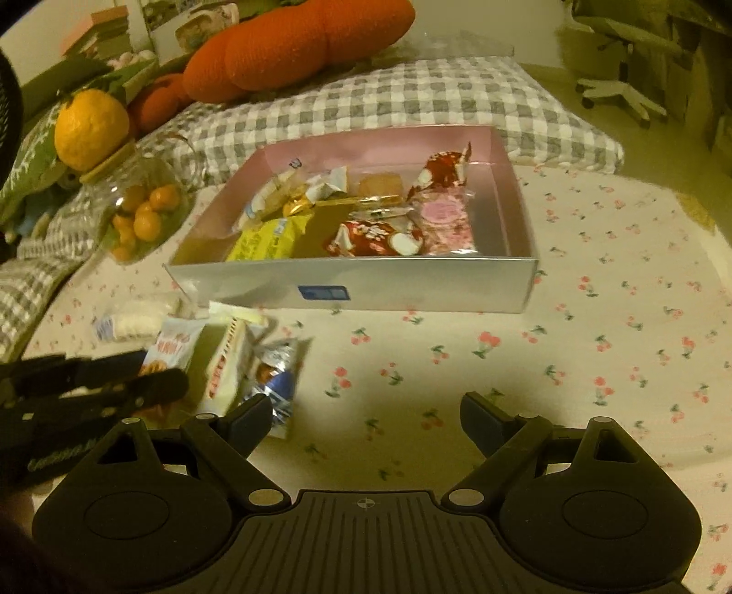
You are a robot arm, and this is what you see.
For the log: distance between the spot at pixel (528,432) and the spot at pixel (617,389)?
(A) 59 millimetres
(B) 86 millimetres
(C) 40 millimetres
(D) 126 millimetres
(D) 126 millimetres
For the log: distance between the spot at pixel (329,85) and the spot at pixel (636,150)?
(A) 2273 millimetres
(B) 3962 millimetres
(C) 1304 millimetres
(C) 1304 millimetres
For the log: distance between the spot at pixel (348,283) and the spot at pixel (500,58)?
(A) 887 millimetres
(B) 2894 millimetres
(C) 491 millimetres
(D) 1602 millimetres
(C) 491 millimetres
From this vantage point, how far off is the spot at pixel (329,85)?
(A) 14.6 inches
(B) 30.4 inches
(A) 14.6 inches
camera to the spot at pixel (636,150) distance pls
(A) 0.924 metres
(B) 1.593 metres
(A) 0.924 metres
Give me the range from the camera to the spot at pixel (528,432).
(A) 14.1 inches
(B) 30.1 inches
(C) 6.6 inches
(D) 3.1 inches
(D) 3.1 inches
